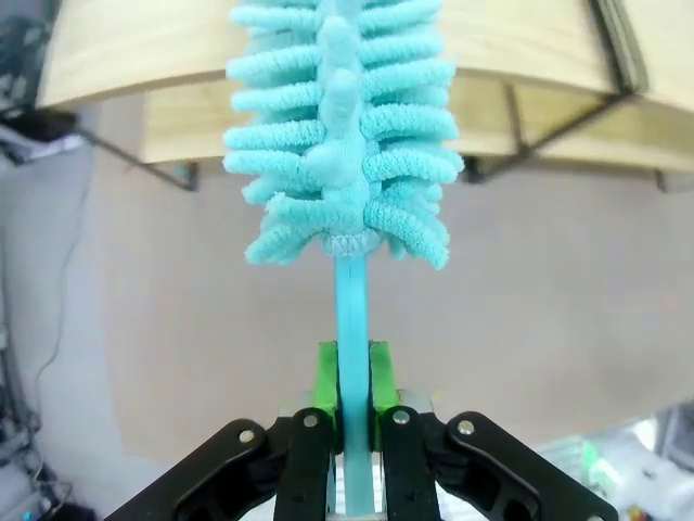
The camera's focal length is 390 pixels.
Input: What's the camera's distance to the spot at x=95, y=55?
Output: Looks like 19.8 centimeters.
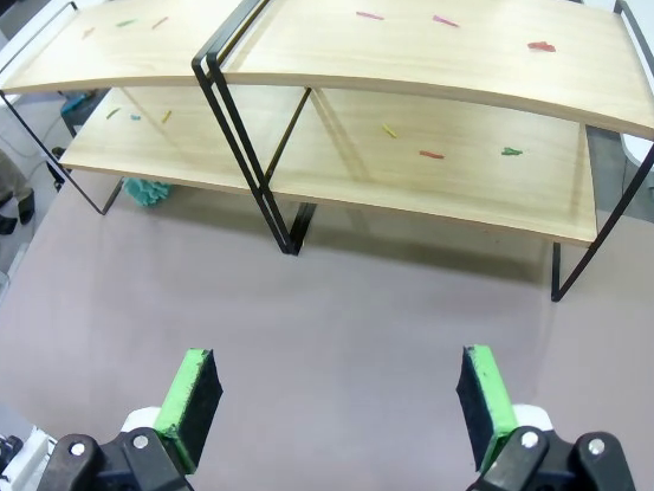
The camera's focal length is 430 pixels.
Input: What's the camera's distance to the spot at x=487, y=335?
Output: Looks like 54.4 centimeters.
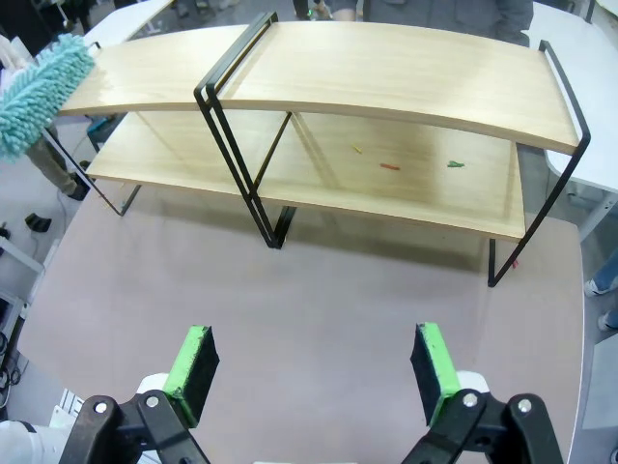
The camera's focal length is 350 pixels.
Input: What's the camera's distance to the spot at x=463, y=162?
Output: Looks like 49.4 centimeters.
